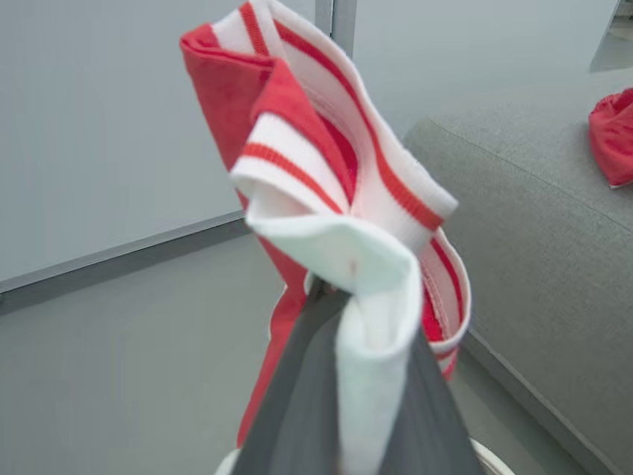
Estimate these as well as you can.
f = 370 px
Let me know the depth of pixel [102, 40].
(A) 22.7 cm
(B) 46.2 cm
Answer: B
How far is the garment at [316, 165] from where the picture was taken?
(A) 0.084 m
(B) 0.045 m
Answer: A
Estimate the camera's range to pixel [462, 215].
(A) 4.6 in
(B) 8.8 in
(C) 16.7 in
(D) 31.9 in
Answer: C
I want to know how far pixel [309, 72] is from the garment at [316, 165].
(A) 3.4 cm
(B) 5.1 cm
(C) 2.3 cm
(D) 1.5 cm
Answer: A
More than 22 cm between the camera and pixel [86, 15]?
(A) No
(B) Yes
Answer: B
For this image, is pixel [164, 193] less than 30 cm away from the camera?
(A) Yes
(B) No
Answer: B
